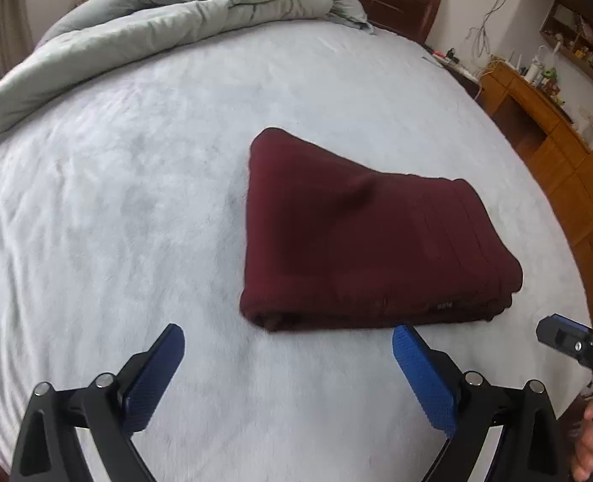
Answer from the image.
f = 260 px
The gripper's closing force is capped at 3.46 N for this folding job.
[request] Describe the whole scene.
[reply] A folded dark red garment or cloth sits on a bed covered with a pale sheet, and a greyish-green blanket is bunched up at the far left. Two black gripper fingers with blue pads reach in from the bottom edge, and part of another black device and a hand show at the right. A wooden desk with assorted small items on it stands beside the bed.
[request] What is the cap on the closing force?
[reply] 3.46 N
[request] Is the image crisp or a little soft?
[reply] A little soft and hazy
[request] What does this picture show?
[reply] A folded dark red piece of cloth lies on a pale bed, with the black and blue jaws of a gripper in front of it.
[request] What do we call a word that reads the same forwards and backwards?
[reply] It is called a palindrome.
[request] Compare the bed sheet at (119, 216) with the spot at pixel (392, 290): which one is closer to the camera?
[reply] spot at pixel (392, 290)
